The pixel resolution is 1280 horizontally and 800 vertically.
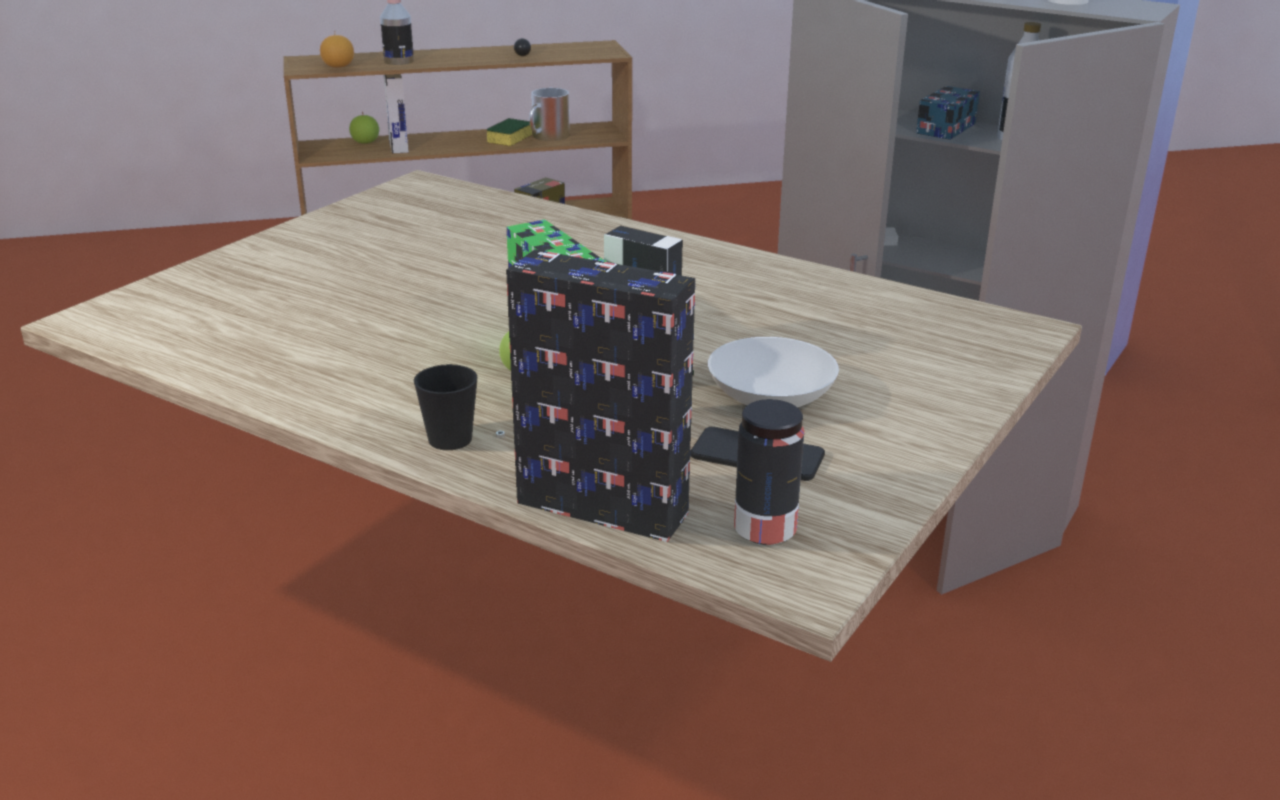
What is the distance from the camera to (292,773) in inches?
79.92

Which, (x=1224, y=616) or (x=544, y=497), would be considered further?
(x=1224, y=616)

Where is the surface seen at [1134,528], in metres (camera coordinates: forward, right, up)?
(2.653, 1.028, -0.267)

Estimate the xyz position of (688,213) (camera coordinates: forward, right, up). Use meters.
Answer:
(4.283, 0.163, 0.626)

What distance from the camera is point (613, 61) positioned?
9.495ft

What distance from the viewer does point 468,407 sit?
1.499 meters

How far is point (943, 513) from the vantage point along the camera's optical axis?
1.448 metres

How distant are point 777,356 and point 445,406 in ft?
1.528

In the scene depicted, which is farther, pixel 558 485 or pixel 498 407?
pixel 498 407

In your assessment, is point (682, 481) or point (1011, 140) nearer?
point (682, 481)

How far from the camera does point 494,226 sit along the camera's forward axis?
85.54 inches

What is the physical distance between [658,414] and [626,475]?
8.9 centimetres

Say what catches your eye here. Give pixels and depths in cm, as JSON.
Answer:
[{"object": "jar", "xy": [768, 471], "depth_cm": 130.2}, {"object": "bowl", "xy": [772, 370], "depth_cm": 168.8}]

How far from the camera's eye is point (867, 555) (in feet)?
4.386

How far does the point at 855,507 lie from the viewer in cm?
141.7

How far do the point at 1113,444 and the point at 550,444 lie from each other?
1.992m

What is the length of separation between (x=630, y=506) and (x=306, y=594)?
127.9 cm

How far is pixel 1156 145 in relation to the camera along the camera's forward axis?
301.2cm
